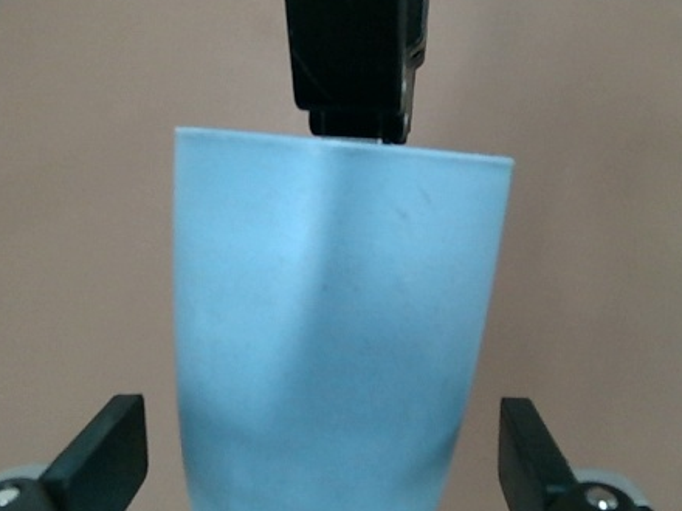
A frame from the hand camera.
| shift to point the jaws at the cup at (332, 324) | right: 0.4 centimeters; up: 3.7 centimeters |
